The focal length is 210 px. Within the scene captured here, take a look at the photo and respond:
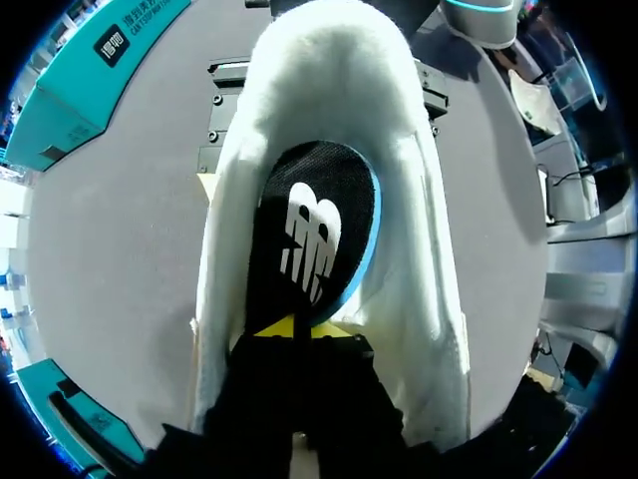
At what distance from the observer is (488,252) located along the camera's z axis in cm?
15.2

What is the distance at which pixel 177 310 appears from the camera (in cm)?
13.6

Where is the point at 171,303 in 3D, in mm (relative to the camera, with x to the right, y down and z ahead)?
(-110, 53, 136)

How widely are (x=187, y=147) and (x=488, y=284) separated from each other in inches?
12.07

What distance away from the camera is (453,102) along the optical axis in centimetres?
16.0

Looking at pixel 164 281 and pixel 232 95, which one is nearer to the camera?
pixel 232 95

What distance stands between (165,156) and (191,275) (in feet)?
0.35

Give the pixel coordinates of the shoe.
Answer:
[424, 230]

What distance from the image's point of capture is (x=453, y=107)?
0.522ft

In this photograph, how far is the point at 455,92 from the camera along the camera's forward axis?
16.1 centimetres

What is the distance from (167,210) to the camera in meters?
0.14

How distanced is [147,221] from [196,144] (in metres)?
0.08

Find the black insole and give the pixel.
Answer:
(319, 230)

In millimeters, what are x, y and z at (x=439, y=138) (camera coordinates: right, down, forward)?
(121, -93, 155)

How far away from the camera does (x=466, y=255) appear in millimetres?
150

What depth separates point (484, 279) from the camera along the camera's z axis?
0.15 metres

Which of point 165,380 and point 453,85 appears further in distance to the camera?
point 453,85

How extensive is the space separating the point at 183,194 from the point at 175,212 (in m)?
0.01
